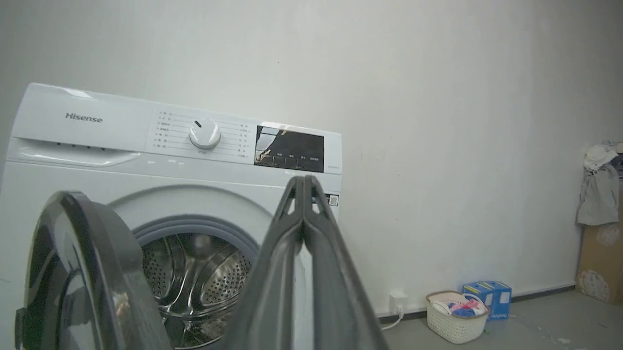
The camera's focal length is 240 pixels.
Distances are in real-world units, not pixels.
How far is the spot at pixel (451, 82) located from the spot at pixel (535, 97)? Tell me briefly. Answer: Best guess: 0.67 meters.
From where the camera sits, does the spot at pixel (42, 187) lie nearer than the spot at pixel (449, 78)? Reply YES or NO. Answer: YES.
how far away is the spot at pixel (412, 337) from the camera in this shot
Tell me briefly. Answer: Around 1.15 meters.
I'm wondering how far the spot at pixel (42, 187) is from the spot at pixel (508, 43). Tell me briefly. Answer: It comes to 2.05 meters.
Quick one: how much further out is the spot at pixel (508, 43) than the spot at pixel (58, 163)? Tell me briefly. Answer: Around 0.97 meters deeper.
